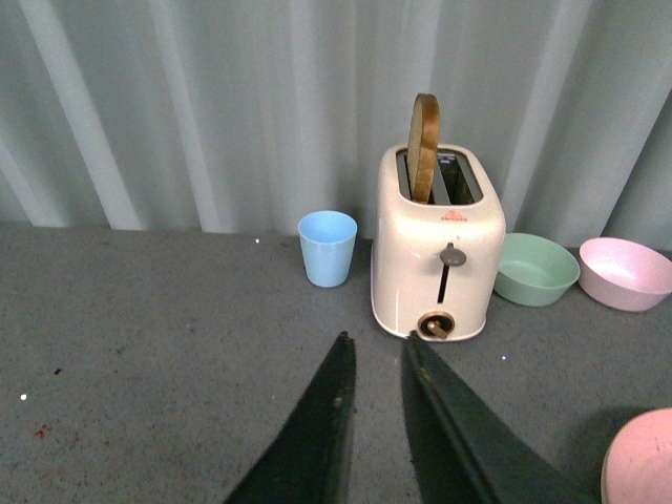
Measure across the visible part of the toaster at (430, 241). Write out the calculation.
Actual size ≈ 12.9 cm
Edge pixels: (375, 236), (500, 248)
Size in pixels = sqrt((500 - 375)^2 + (248 - 236)^2) = 126 px
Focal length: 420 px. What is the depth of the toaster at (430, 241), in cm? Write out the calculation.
Distance = focal length * actual size / size in pixels = 420 * 12.9 / 126 = 43.0 cm
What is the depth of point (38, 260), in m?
0.626
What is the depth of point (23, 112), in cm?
60.0
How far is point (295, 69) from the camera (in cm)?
51.8
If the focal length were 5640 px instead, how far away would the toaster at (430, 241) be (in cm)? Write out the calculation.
Distance = focal length * actual size / size in pixels = 5640 * 12.9 / 126 = 577.4 cm
